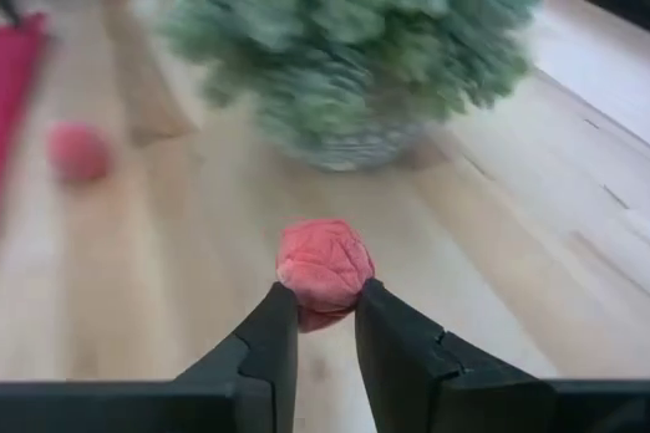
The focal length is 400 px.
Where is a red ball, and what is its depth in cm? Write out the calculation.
Location: (79, 153)
Opposite edges: (79, 122), (79, 181)
Size in pixels = 181 - 122 = 59 px
Physical size ≈ 3.1 cm
Depth = focal length × physical size / size in pixels = 400 × 3.1 / 59 = 21.0 cm
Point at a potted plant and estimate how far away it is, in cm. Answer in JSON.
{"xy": [355, 69], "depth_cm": 12.6}
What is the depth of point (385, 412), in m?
0.084
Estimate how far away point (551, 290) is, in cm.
16.7
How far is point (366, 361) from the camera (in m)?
0.095
